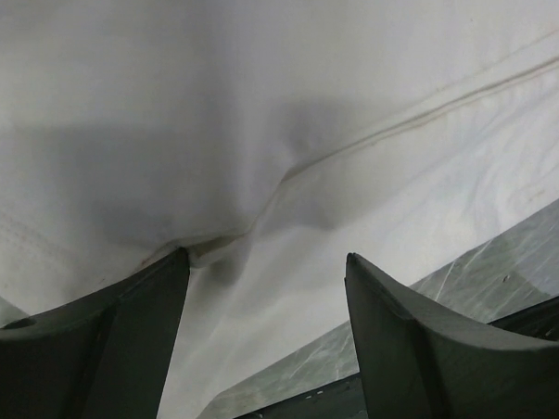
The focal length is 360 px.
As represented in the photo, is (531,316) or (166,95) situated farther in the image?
(531,316)

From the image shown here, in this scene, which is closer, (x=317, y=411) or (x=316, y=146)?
(x=316, y=146)

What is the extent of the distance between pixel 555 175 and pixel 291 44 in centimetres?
22.5

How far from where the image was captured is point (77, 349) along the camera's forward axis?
7.0 cm

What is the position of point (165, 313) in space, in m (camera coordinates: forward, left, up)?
(0.121, 0.038, -0.035)

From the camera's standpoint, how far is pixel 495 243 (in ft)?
0.89

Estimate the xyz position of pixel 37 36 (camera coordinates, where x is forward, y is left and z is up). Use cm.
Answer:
(9.1, 6.1, 4.4)

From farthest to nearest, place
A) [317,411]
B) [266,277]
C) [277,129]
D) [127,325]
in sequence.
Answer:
[317,411] → [266,277] → [277,129] → [127,325]

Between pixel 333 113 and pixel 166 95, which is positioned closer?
pixel 166 95

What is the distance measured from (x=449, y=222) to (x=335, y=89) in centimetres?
13.9

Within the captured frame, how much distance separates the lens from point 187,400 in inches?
8.30

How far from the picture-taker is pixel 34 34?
9.1 cm

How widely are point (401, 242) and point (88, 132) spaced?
18.0 cm

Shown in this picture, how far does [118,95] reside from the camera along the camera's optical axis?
108 mm

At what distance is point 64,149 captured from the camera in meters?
0.11

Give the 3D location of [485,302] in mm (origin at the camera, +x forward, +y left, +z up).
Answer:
(336, -193, -88)

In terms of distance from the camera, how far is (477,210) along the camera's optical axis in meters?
0.24

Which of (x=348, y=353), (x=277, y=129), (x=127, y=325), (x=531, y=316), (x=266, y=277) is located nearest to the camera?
(x=127, y=325)

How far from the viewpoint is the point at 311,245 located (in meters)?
0.19

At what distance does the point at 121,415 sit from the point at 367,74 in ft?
0.45

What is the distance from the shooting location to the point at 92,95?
0.10 meters

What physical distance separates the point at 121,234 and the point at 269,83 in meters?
0.08

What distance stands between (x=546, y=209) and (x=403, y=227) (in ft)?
0.47
